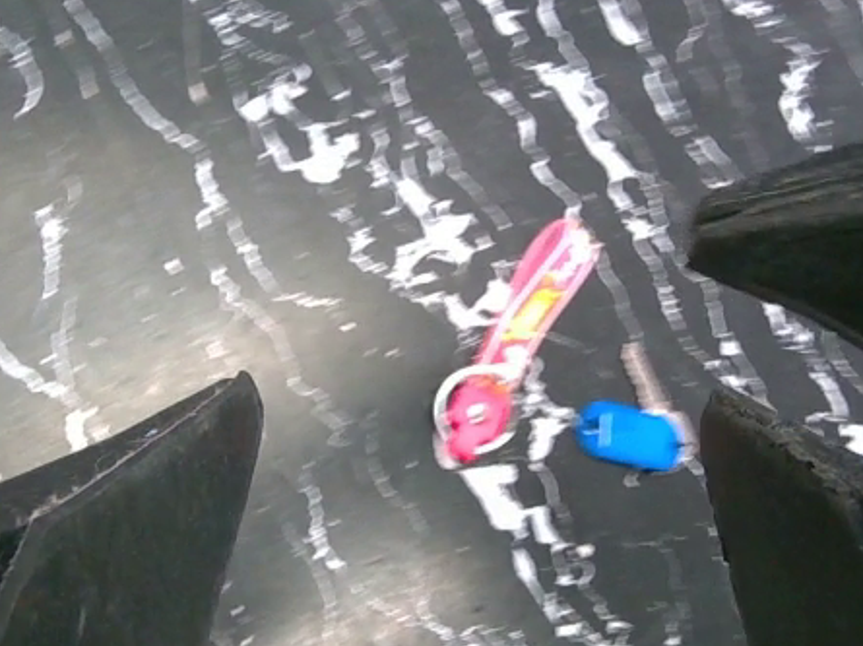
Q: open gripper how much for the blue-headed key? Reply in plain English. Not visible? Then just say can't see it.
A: 2.3 centimetres or so.
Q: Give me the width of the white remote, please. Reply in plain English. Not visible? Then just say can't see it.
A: can't see it
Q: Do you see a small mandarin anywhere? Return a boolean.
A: False
